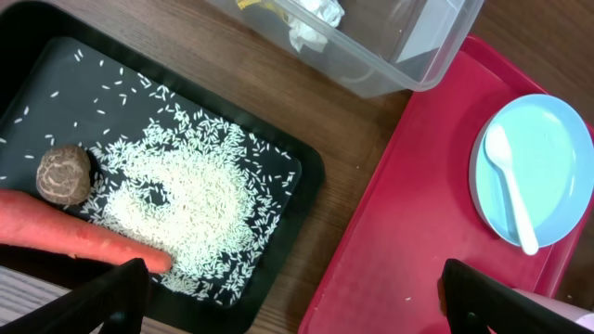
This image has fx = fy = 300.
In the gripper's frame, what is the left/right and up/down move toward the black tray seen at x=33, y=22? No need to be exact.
20 cm to the left; 7 cm up.
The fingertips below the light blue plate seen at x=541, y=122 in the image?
Yep.
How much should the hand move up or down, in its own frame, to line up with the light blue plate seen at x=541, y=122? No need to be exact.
4 cm down.
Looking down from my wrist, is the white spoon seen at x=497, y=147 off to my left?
Nope.
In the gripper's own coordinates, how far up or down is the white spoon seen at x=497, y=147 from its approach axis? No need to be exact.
6 cm down.
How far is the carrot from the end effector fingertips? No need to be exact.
23 cm.
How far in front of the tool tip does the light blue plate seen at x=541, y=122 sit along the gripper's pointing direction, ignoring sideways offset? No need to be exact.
30 cm.
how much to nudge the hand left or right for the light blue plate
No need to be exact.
31 cm to the right.
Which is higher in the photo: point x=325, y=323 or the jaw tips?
The jaw tips.
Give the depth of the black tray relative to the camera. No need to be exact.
23 cm.
